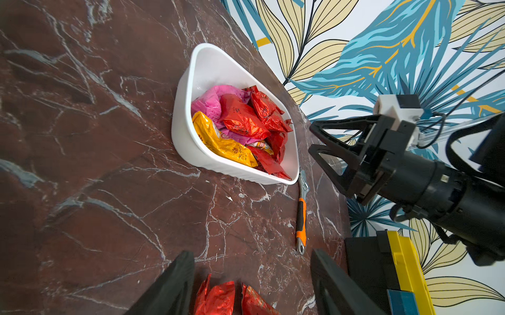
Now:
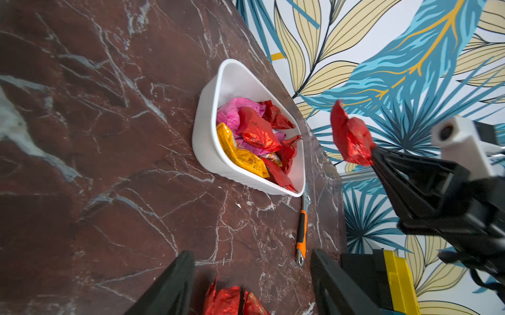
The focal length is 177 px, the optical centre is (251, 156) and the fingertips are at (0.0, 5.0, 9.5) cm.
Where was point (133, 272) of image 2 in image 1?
[113, 277]
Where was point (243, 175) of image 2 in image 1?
[229, 166]
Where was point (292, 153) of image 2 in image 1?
[281, 140]
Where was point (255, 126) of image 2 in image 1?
[237, 112]
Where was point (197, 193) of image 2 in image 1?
[181, 190]
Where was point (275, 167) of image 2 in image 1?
[264, 155]
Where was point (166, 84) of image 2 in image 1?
[137, 76]
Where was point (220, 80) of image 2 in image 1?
[193, 66]
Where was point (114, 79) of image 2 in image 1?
[75, 74]
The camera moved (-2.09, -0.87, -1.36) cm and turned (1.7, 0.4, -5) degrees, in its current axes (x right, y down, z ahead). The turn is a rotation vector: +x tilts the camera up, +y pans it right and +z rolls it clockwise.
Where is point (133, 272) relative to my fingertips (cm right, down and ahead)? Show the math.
In image 1: (113, 277)
Lens distortion: small
Corrected for the turn = (113, 277) rotated by (-1.7, -0.4, 5) degrees = (98, 273)
Parallax in x = 98 − 133 = -35 px
Pixels from centre = 98 − 251 = -153 px
Depth = (focal length × move right − pixels from centre × move ahead) ÷ parallax = (177 × (-2.09) − (-153) × (-1.36)) ÷ (-35) = (-369.93 − 208.08) ÷ (-35) = -578.01 ÷ (-35) = 16.5 cm
Right of the camera ≈ -11.1 cm
Down from the camera ≈ 10.2 cm
Offset = (right, down, depth) − fingertips = (-11.1, 10.2, 16.5) − (0.0, 5.0, 9.5) = (-11.1, 5.2, 7.0) cm
Between the fingers? no
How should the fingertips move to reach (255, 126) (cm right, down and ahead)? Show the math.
In image 1: (237, 112)
Lens distortion: small
Corrected for the turn = (237, 112) rotated by (-1.7, -0.4, 5) degrees = (239, 116)
Parallax in x = 239 − 255 = -16 px
Pixels from centre = 239 − 251 = -12 px
Depth = (focal length × move right − pixels from centre × move ahead) ÷ parallax = (177 × (-2.09) − (-12) × (-1.36)) ÷ (-16) = (-369.93 − 16.32) ÷ (-16) = -386.25 ÷ (-16) = 24.1 cm
Right of the camera ≈ 0.5 cm
Down from the camera ≈ -3.9 cm
Offset = (right, down, depth) − fingertips = (0.5, -3.9, 24.1) − (0.0, 5.0, 9.5) = (0.5, -8.9, 14.6) cm
Between the fingers? no
